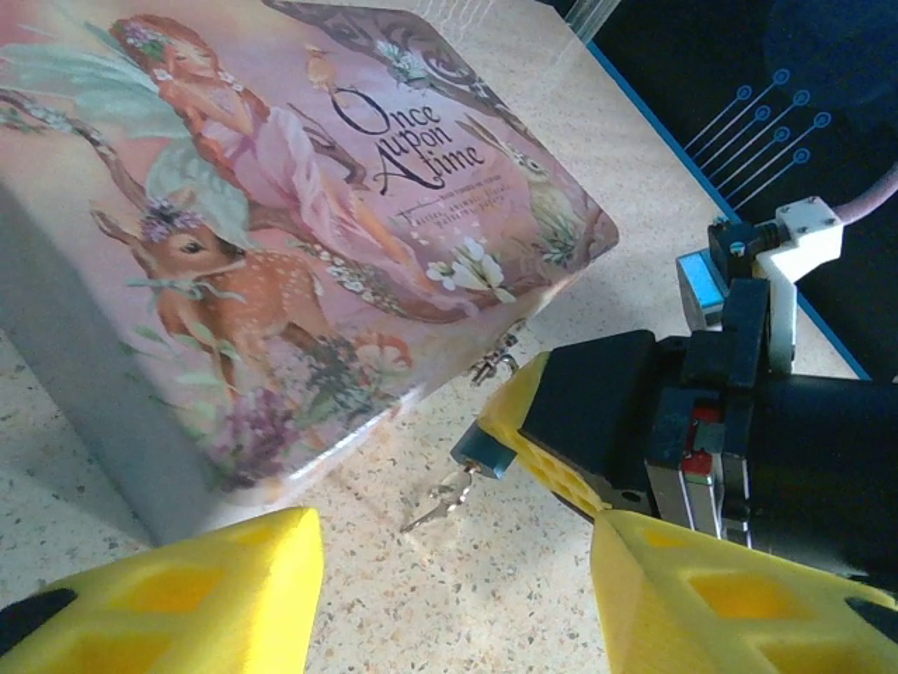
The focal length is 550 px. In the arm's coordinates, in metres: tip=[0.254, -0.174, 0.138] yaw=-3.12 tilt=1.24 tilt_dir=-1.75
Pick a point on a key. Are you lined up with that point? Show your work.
Key: pixel (442, 507)
Going straight down, the gripper lands at: (361, 594)
Offset right in the picture ≈ 0.063 m
Offset up in the picture ≈ 0.063 m
Picture right, in the arm's axes = (cos(yaw), sin(yaw)) = (cos(-3.12), sin(-3.12)) = (-1.000, -0.022)
Picture up, in the arm's axes = (-sin(yaw), cos(yaw)) = (0.022, -1.000)
Move = offset right × picture right + offset up × picture up = 0.063 × (-1.000, -0.022) + 0.063 × (0.022, -1.000) = (-0.062, -0.064) m
New position = tip + move = (0.254, -0.174) + (-0.062, -0.064) = (0.192, -0.238) m
Length of the move = √((-0.062)² + (-0.064)²) = 0.089 m
Lined up (within 0.02 m)? 0.089 ≥ 0.02, so no
